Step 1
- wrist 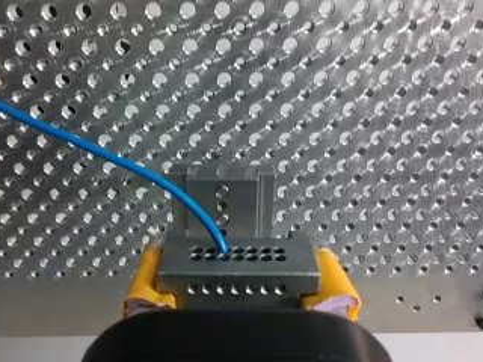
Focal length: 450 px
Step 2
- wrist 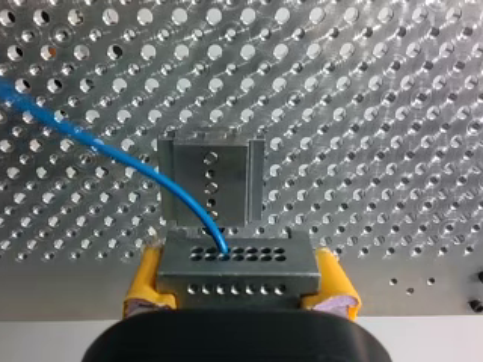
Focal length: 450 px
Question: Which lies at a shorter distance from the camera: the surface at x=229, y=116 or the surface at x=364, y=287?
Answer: the surface at x=229, y=116

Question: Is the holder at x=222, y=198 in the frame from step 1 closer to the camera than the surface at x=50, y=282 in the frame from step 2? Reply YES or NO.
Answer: YES

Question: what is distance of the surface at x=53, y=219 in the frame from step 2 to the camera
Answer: about 33.2 centimetres

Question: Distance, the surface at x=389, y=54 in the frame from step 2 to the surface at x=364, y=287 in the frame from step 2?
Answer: about 18.3 centimetres

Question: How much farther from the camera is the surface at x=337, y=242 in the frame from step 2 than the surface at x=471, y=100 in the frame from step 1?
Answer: 5.2 centimetres

